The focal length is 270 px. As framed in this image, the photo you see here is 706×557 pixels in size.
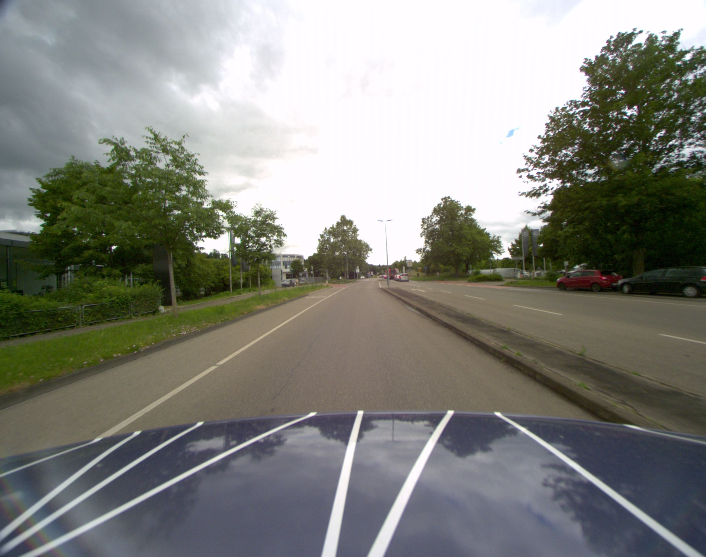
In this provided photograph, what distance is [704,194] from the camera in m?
12.8

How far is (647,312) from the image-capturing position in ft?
30.8

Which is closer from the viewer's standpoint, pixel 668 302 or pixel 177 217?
pixel 177 217

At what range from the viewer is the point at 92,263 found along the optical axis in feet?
59.7

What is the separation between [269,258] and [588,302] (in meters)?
18.2

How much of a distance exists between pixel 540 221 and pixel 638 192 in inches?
270

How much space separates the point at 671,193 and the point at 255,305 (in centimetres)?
2349

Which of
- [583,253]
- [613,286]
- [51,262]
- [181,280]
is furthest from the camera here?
[583,253]

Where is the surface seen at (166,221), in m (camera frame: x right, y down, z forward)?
(-6.06, -1.85, 8.91)

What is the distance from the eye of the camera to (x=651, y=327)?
7269 millimetres

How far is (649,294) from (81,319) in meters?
27.0

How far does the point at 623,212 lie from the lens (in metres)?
14.5

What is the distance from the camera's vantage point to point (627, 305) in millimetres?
11615

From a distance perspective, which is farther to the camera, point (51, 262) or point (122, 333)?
point (51, 262)

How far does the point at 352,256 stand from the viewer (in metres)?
65.3

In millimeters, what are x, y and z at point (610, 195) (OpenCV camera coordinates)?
(14996, -4798, 15023)

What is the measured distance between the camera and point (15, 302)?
9670 mm

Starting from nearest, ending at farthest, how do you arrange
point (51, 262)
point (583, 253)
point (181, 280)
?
1. point (51, 262)
2. point (181, 280)
3. point (583, 253)

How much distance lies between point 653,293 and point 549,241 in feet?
75.3

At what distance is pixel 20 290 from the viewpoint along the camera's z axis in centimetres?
2239

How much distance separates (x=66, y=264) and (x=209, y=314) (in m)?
15.7

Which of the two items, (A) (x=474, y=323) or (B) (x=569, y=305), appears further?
(B) (x=569, y=305)

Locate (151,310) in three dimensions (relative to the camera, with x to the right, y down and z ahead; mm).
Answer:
(-11346, 1833, 15491)
